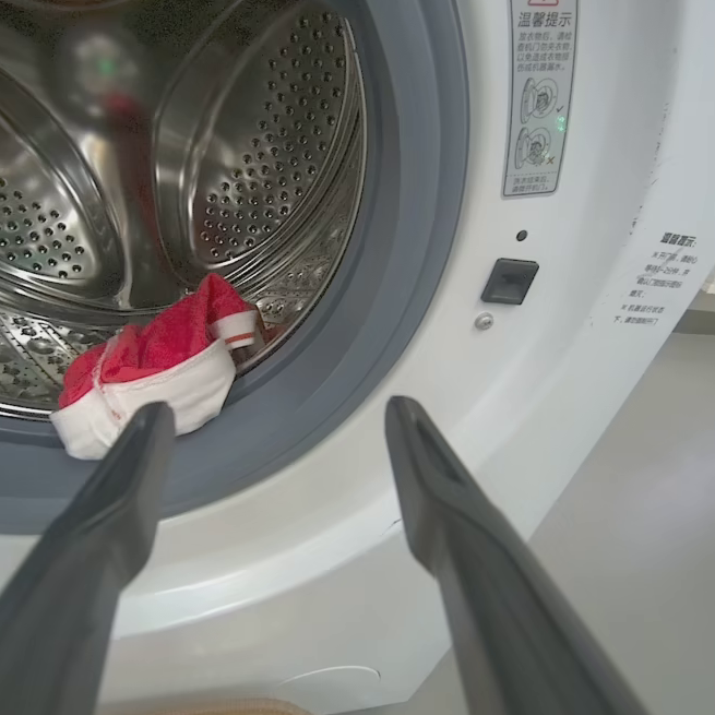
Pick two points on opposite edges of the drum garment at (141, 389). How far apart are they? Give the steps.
True span ~ 13.4 cm
Edges: (61, 440), (260, 316)
Span in pixels = sqrt((260 - 61)**2 + (440 - 316)**2) = 234 px
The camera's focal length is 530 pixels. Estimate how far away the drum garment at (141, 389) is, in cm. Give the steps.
Distance = focal length * true span / span in pixels = 530 * 13.4 / 234 = 30.4 cm
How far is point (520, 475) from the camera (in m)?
0.305
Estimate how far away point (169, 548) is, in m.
0.313
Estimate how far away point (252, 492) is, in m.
0.300
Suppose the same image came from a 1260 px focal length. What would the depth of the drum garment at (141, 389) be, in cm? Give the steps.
Distance = focal length * true span / span in pixels = 1260 * 13.4 / 234 = 72.2 cm
